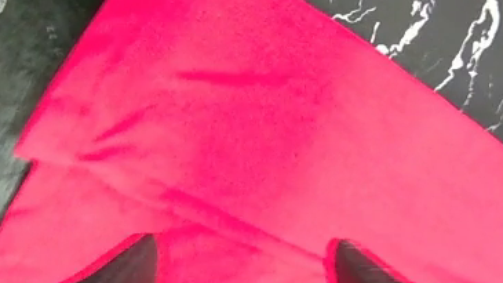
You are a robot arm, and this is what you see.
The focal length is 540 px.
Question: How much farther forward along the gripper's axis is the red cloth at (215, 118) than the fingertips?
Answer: roughly 114 mm

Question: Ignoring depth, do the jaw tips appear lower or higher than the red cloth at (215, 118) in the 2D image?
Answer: lower

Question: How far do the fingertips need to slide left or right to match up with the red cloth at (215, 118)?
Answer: left by 17 mm

